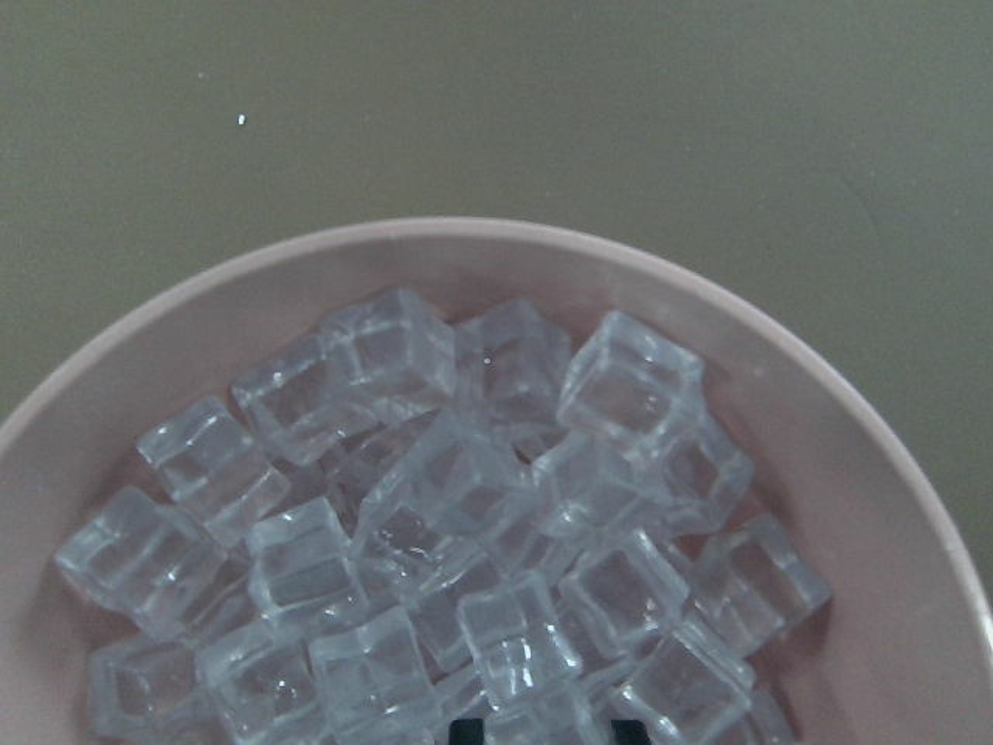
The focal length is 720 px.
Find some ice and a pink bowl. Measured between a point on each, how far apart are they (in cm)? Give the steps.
Ice: at (211, 466), depth ≈ 15.9 cm
Pink bowl: at (891, 666), depth ≈ 15.1 cm
Gap across the image ≈ 15.2 cm
Depth gap = 15.9 − 15.1 = 0.8 cm
Distance = √(gap across the image² + depth gap²) = √(15.2² + 0.8²) = 15.2 cm
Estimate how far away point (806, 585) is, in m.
0.167
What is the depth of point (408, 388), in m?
0.161
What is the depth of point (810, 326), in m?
0.228
